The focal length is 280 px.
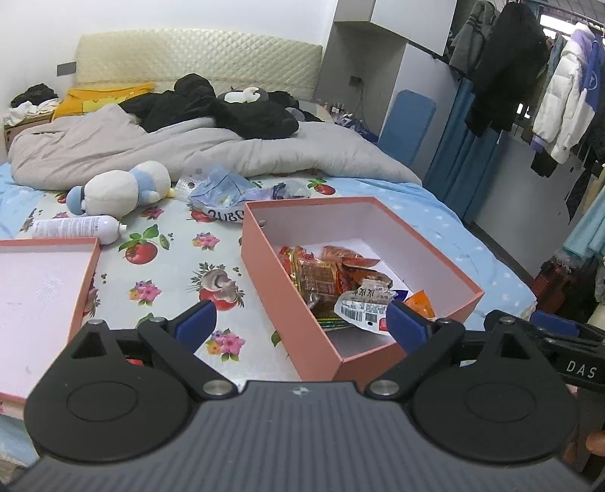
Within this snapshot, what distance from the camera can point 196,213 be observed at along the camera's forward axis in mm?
633

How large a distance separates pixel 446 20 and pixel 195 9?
1843mm

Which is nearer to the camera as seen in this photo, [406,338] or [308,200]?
[406,338]

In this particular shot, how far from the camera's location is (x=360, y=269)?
1.608 feet

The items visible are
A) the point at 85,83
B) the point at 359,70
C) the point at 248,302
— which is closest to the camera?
the point at 248,302

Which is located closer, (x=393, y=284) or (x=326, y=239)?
(x=393, y=284)

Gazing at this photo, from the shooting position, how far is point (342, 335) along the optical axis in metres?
0.433

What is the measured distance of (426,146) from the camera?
7.394 feet

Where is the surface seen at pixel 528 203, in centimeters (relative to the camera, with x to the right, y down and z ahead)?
(180.7, -28.2, 172.7)

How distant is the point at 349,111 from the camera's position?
219.5 cm

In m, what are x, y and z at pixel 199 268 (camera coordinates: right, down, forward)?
(-0.192, 0.057, 0.501)

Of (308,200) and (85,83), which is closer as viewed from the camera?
(308,200)

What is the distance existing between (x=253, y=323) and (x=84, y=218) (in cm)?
40.4

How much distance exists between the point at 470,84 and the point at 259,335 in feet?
8.288

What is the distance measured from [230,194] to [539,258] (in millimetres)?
2313

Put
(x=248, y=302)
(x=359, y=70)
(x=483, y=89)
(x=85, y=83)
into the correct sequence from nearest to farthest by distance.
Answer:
(x=248, y=302)
(x=483, y=89)
(x=85, y=83)
(x=359, y=70)

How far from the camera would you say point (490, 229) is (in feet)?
6.925

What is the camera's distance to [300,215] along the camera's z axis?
57.0 centimetres

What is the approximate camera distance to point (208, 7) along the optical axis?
4.577 feet

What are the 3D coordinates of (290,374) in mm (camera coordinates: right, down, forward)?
(-16, 190, 363)

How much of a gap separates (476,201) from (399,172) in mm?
1561

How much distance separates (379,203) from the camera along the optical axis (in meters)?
0.615

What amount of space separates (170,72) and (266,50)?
685mm
